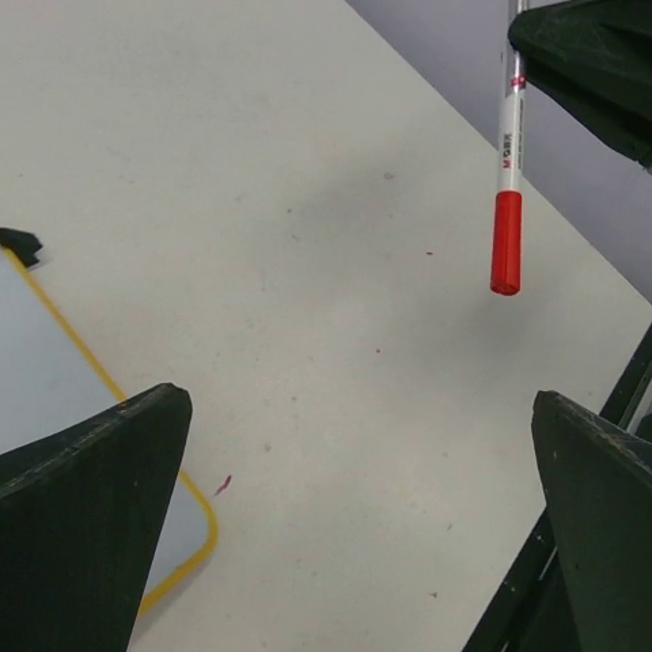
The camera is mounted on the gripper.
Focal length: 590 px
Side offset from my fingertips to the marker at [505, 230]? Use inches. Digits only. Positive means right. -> 2.2
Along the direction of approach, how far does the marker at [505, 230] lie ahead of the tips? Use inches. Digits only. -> 4.0
